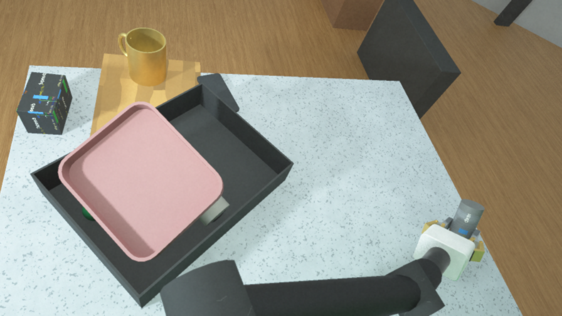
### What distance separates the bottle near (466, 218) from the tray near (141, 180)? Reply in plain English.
approx 66 centimeters

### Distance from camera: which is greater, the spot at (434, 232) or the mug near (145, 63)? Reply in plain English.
It would be the mug near (145, 63).

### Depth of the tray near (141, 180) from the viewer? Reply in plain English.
Approximately 63 centimeters.

